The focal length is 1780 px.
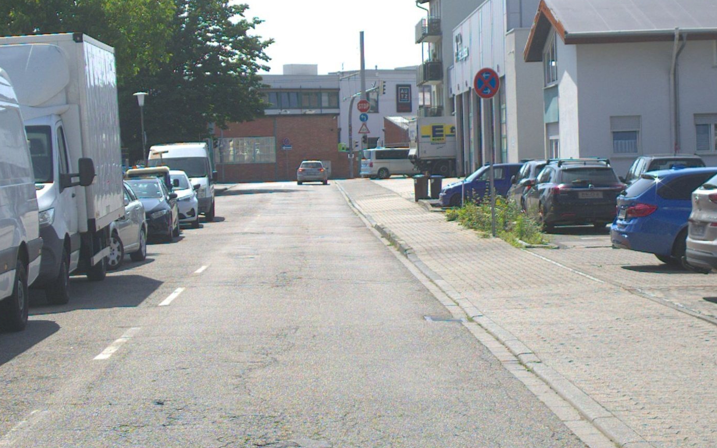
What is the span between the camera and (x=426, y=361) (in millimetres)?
15015

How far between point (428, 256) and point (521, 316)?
452 inches

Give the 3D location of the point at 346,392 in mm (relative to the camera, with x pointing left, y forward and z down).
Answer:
(88, 12960, 1214)

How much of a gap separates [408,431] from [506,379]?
9.54ft

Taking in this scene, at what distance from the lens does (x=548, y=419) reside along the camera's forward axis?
1144 cm

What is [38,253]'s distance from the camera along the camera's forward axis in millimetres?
17192

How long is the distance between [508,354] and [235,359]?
7.82 ft

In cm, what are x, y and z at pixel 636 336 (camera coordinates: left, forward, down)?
(-258, 1658, 104)

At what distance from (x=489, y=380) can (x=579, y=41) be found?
46.9 m

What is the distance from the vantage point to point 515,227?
34721 mm

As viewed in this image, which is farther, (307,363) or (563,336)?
(563,336)

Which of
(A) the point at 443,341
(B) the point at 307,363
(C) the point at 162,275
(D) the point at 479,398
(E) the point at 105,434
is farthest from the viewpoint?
(C) the point at 162,275

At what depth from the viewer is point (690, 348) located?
50.4 ft

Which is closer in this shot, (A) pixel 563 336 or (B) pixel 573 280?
(A) pixel 563 336

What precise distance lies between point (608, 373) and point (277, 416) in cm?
337

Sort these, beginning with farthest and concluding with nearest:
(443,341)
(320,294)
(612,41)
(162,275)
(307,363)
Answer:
(612,41) > (162,275) > (320,294) > (443,341) > (307,363)

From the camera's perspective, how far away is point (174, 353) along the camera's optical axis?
51.1 feet

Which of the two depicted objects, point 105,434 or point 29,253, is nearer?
point 105,434

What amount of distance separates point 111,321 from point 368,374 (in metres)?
5.68

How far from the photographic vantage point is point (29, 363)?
15.3 meters

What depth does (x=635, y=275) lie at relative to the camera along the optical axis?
78.7 ft

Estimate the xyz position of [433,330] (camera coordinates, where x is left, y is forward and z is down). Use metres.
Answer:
(-0.74, 17.70, 1.05)

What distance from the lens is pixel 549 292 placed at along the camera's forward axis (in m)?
21.6
